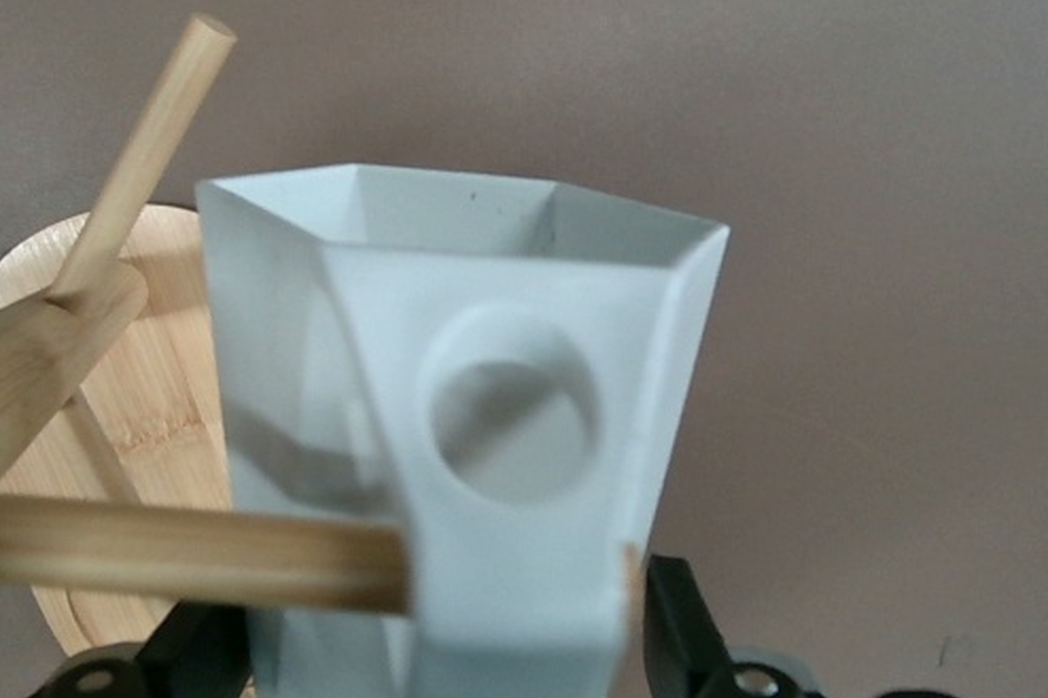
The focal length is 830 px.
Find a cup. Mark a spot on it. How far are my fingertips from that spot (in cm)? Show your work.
Where the fingertips would meet: pixel (449, 619), depth ≈ 16.4 cm
Cup: pixel (516, 278), depth ≈ 12.0 cm
Forward = object depth - fingertip depth = 12.0 - 16.4 = -4.4 cm
Right of the fingertips ≈ 1.3 cm
Down from the fingertips ≈ -6.6 cm
Total distance = √(forward² + right² + down²) = √((-4.4)² + 1.3² + (-6.6)²) = 8.0 cm
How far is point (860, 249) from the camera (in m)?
0.44
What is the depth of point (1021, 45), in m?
0.45
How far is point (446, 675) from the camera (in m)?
0.13
